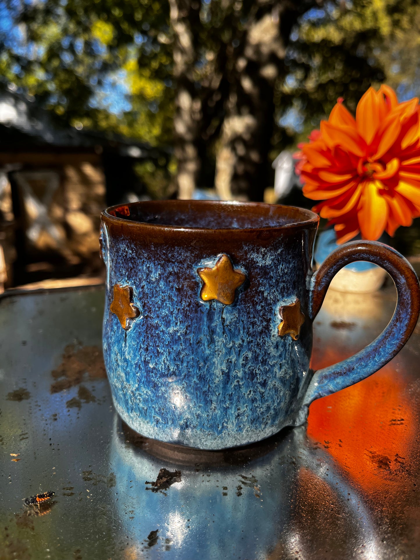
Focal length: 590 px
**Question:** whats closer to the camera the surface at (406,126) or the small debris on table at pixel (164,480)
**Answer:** That's the small debris on table at pixel (164,480).

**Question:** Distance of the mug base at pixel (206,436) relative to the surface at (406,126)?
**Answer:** They're about 21.0 centimetres apart.

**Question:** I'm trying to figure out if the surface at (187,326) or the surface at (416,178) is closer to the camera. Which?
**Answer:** Should be the surface at (187,326).

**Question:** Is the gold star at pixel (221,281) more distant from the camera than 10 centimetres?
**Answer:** yes

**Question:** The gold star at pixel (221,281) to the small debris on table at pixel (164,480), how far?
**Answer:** Around 8.3 centimetres.

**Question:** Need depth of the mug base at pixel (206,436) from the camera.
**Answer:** Around 22.7 centimetres.

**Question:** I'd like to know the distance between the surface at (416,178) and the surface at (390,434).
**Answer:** Roughly 14.8 centimetres.

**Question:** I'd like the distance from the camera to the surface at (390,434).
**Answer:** Close to 26.4 centimetres.

